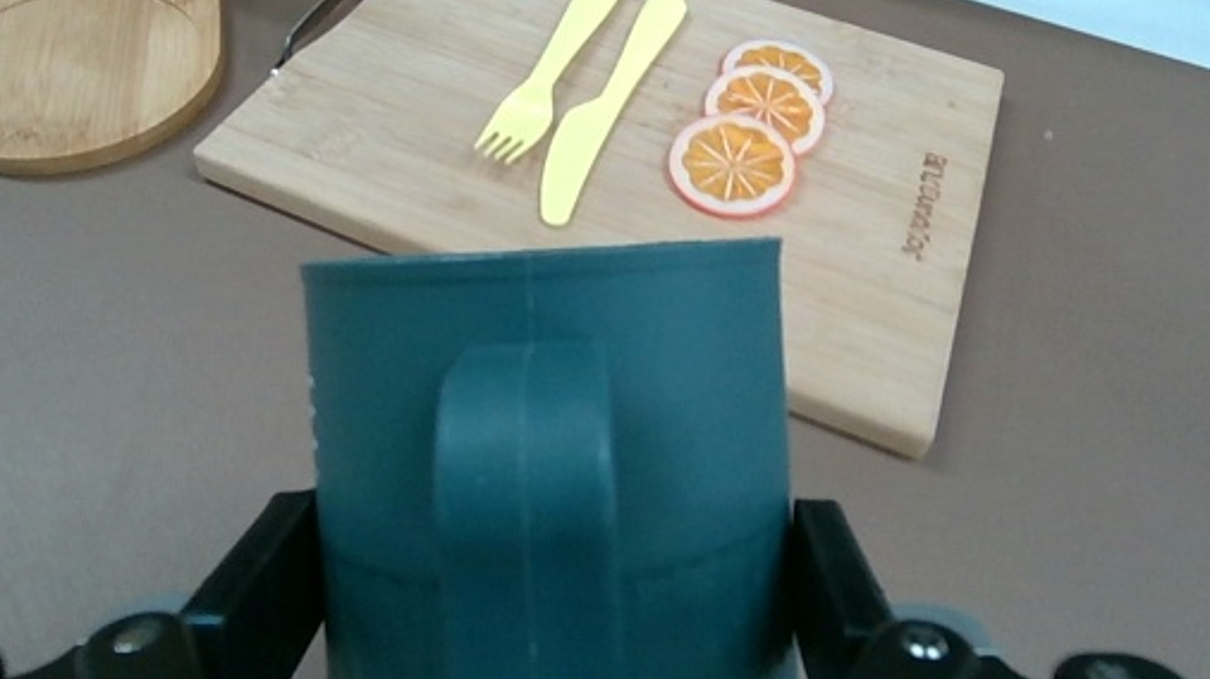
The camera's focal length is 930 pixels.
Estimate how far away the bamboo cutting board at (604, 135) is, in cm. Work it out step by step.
Real span ≈ 31.9 cm
Edges: (328, 34), (963, 268)
Span in pixels = √((963 - 328)² + (268 - 34)²) = 677 px
Depth = focal length × real span / span in pixels = 930 × 31.9 / 677 = 43.8 cm
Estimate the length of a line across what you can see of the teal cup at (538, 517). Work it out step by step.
Real span ≈ 6.7 cm
Edges: (321, 528), (787, 505)
Span in pixels = √((787 - 321)² + (528 - 505)²) = 467 px
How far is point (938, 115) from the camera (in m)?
0.460
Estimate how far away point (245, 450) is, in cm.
33.0
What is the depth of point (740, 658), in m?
0.124
